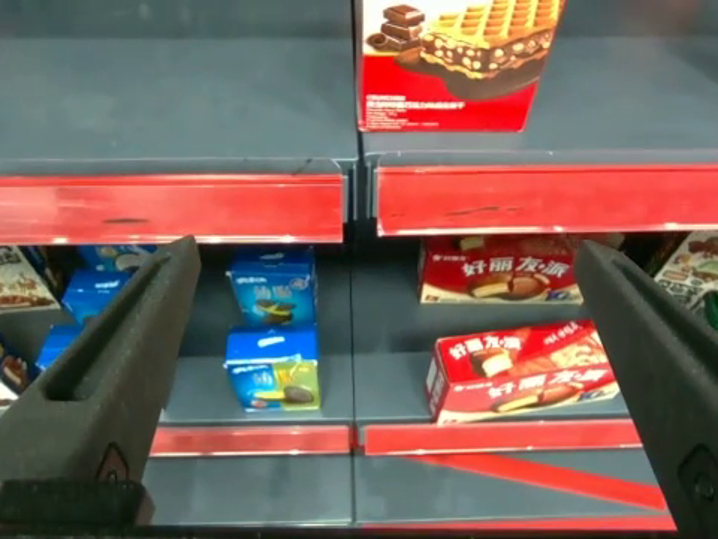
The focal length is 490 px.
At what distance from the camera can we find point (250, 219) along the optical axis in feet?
0.955

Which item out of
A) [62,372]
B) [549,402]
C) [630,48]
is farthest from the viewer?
[549,402]

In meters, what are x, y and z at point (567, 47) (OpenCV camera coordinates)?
(0.150, -0.160, 0.348)

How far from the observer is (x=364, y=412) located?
22.84 inches

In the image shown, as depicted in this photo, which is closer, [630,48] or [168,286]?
[168,286]

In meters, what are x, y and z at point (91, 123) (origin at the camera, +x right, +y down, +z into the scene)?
(-0.171, -0.093, 0.307)

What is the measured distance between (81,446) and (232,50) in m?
0.354

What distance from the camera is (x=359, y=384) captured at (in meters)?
0.602

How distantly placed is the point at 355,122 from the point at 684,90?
21.6cm

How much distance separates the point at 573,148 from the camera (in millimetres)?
282

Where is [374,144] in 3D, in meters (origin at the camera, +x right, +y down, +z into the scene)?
(0.009, -0.074, 0.288)

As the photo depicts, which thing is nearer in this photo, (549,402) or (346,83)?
(346,83)

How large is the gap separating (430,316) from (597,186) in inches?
15.57

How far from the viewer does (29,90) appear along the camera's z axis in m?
0.324

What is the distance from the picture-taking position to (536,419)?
1.889 ft

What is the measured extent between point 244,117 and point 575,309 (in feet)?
1.753

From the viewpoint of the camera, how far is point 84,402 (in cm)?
7.3

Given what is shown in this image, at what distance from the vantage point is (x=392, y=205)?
28.6 cm

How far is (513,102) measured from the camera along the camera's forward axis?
279 mm

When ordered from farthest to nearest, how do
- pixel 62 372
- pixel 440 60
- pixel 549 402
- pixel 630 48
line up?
pixel 549 402 > pixel 630 48 > pixel 440 60 > pixel 62 372

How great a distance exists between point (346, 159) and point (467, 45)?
0.291 feet

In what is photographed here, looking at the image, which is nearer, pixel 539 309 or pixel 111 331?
pixel 111 331

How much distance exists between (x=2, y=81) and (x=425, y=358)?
1.655 ft
